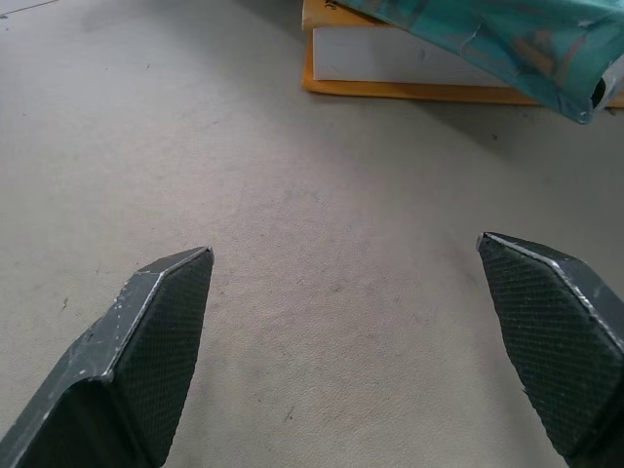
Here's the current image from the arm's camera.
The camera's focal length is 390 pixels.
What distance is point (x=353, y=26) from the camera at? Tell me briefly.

The distance between the lens and point (x=353, y=26) is 0.168 metres.

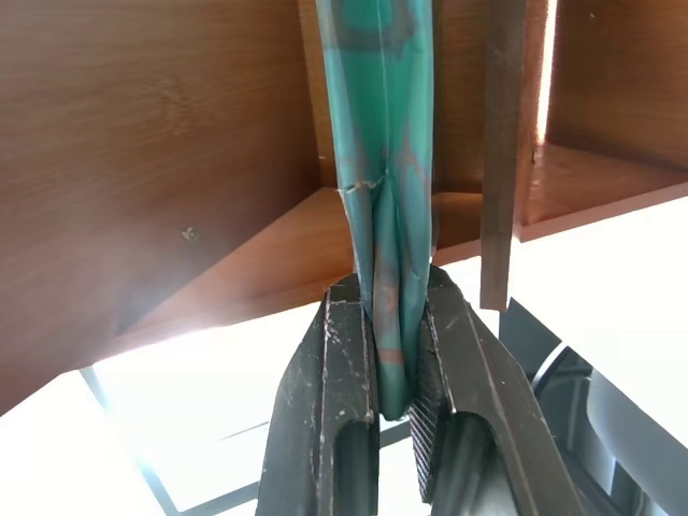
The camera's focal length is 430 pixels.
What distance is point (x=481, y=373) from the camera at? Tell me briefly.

The distance between the lens and point (x=481, y=373) is 0.064 metres.

